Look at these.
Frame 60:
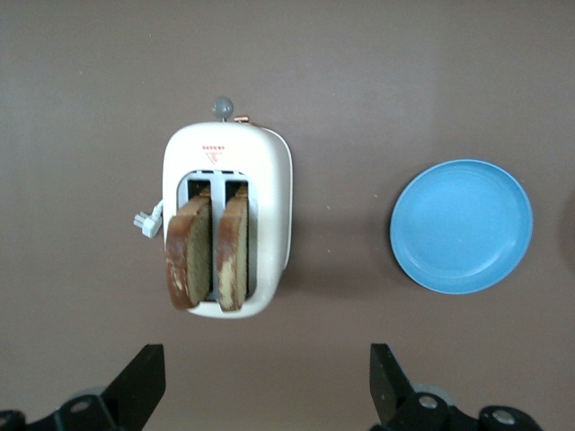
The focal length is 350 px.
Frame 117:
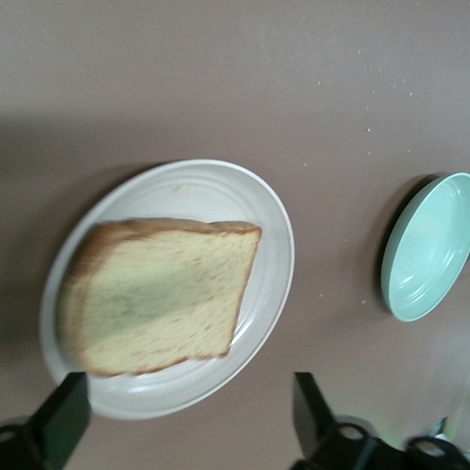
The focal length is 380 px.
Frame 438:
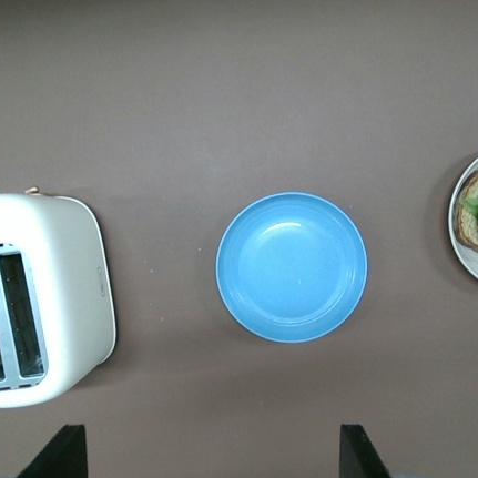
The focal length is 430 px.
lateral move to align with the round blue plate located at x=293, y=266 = Right: 0.078 m.
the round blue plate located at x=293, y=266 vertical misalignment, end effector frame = Up: 0.031 m.
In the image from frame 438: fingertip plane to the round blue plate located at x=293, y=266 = 0.418 m.
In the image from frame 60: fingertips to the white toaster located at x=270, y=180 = 0.232 m.
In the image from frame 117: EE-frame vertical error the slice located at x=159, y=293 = Up: 0.016 m.
